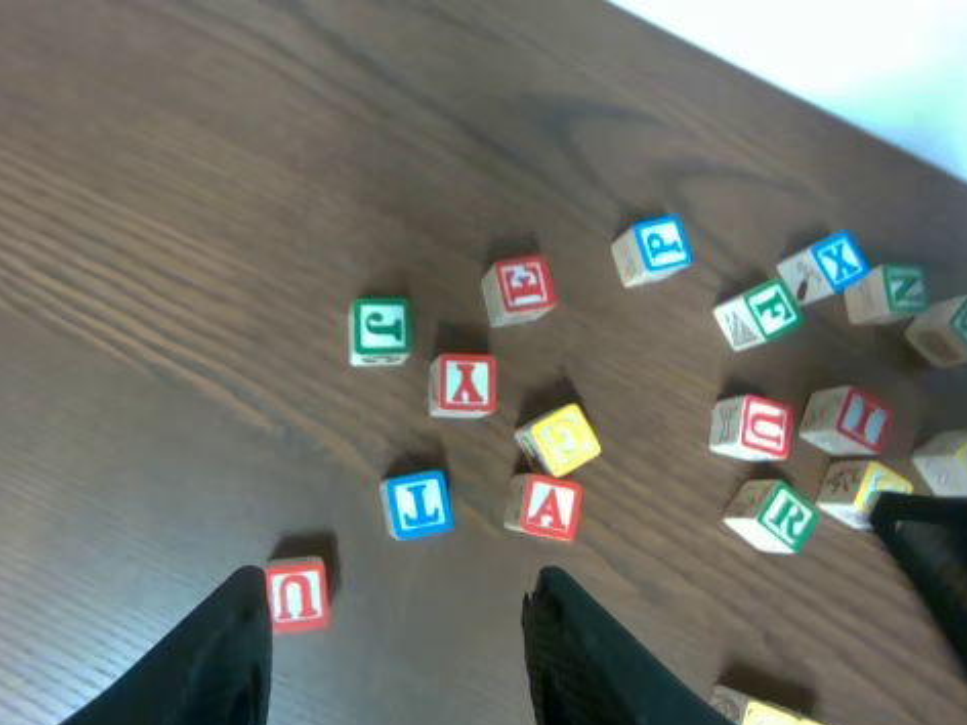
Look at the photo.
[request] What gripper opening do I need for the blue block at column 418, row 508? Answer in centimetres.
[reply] 3.2 centimetres
